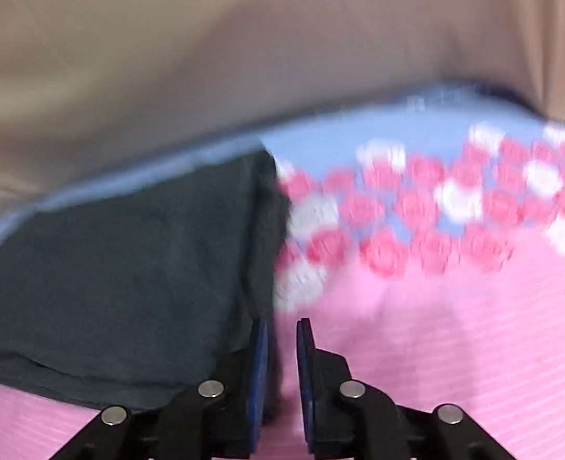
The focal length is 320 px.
In this image, the depth of the spot at pixel x=17, y=248 is roughly 24 centimeters.
Checking the spot at pixel x=350, y=454 against the spot at pixel x=361, y=53, the farther from the camera turns out to be the spot at pixel x=361, y=53.
Along the camera's viewing axis, the spot at pixel x=45, y=392 is 14 centimeters out.
